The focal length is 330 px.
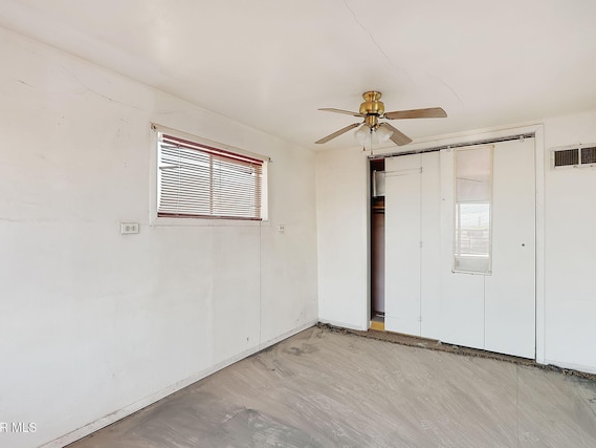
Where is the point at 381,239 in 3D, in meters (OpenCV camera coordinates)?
(1.24, 0.23, 4.83)

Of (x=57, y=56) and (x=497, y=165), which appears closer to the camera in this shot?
(x=57, y=56)

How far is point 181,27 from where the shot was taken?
178 centimetres

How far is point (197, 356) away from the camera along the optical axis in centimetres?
289

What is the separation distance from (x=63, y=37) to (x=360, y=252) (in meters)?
3.56

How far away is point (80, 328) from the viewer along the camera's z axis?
2.11 meters

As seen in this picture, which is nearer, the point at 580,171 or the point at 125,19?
the point at 125,19

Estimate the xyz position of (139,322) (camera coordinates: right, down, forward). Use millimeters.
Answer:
(-1196, 744, 2458)

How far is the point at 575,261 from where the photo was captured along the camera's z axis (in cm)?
304

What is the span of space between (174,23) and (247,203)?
6.44 feet

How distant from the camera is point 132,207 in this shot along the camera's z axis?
242 centimetres

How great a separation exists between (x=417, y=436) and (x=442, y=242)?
2215 millimetres

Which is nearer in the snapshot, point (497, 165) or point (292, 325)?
point (497, 165)

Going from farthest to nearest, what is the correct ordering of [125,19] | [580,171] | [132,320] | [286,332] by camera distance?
[286,332] > [580,171] > [132,320] > [125,19]

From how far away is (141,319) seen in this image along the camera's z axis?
8.11 feet

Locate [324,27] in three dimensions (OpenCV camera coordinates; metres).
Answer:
(0.14, -1.07, 1.78)

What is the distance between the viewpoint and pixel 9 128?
1.83 metres

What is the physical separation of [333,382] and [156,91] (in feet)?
9.37

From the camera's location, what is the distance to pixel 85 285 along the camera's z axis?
214 centimetres

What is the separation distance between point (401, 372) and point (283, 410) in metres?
1.24

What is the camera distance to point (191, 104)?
286 cm

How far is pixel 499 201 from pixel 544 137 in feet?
2.37

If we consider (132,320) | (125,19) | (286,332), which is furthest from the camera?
(286,332)
